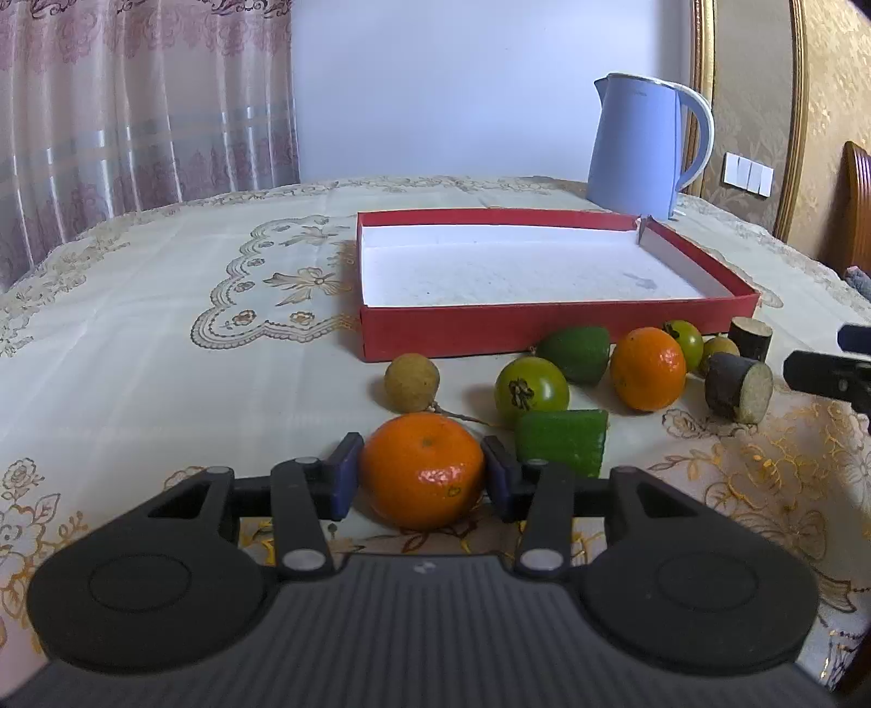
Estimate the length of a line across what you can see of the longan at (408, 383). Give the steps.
Physical size ≈ 2.6 cm
Edges: (383, 383), (439, 383)
Size in the image = 439 - 383 = 56 px
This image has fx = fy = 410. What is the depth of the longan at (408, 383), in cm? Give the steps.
Depth = focal length × physical size / size in the image = 410 × 2.6 / 56 = 19.0 cm
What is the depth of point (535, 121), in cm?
104.7
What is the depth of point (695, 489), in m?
0.142
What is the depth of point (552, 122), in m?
1.034
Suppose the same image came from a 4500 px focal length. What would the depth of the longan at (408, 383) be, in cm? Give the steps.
Depth = focal length × physical size / size in the image = 4500 × 2.6 / 56 = 208.9 cm
